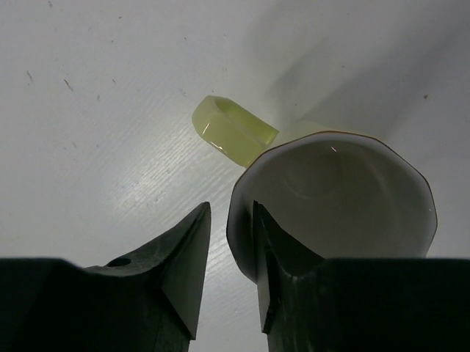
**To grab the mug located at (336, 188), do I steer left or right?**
Easy: right.

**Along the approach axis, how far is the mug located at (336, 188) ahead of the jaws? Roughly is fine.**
Approximately 2 in.

